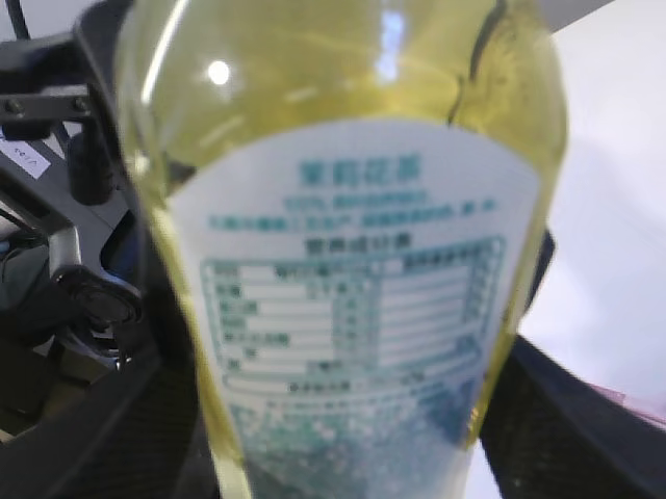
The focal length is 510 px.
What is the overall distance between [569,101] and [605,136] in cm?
8.5

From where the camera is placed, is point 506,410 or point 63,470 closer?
point 63,470

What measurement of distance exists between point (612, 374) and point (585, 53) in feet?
1.417

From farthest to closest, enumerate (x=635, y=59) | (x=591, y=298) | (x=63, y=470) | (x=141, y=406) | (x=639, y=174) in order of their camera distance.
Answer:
1. (x=635, y=59)
2. (x=639, y=174)
3. (x=591, y=298)
4. (x=141, y=406)
5. (x=63, y=470)

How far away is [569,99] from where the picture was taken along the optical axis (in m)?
0.583

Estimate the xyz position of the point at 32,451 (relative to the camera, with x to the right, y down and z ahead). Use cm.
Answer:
(-4.1, 3.0, 6.9)

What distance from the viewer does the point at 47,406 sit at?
7.235ft

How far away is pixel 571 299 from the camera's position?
409 millimetres

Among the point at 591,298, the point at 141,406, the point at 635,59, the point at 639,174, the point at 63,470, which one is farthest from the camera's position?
the point at 635,59

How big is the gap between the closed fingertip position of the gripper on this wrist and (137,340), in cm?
44.5

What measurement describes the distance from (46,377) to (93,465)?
2322 millimetres

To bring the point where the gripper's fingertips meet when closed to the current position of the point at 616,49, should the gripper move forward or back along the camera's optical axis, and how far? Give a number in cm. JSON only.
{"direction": "forward", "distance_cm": 47.8}

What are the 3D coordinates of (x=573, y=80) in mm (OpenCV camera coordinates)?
(279, -175, 603)

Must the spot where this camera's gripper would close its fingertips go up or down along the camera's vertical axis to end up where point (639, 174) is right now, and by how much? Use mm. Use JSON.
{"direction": "up", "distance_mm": 75}

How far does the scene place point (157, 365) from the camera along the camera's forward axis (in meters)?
0.096

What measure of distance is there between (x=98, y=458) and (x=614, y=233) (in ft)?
1.465

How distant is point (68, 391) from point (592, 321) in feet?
7.896

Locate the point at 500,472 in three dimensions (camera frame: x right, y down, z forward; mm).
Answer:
(33, 49, 105)

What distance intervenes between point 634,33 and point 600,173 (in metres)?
0.235

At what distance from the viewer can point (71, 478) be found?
0.213 feet

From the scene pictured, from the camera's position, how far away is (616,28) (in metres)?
0.628

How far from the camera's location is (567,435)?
0.079m

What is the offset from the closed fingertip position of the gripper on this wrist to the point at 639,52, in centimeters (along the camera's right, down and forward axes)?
(33.9, -22.3, 45.1)

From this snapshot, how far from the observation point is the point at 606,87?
1.842ft

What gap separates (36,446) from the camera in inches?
2.78

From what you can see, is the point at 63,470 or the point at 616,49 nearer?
the point at 63,470
